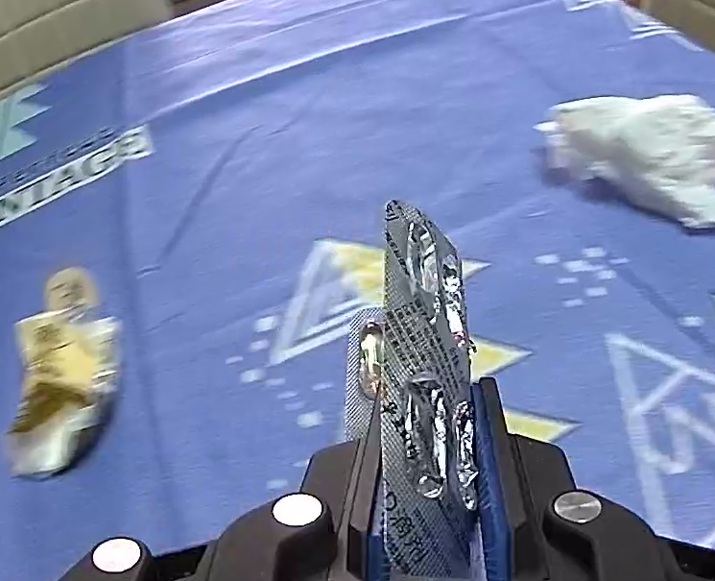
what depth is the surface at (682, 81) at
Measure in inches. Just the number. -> 12.7
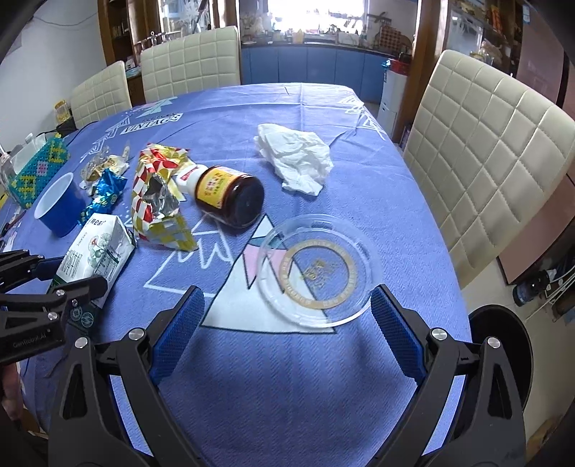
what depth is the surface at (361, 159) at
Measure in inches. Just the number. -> 10.1
